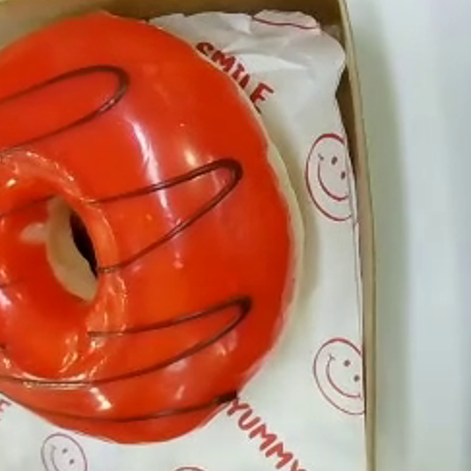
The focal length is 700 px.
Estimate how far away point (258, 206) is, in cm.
12.5
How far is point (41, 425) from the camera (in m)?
0.203
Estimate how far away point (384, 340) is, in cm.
15.0
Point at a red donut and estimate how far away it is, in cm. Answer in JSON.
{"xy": [111, 227], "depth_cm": 12.6}
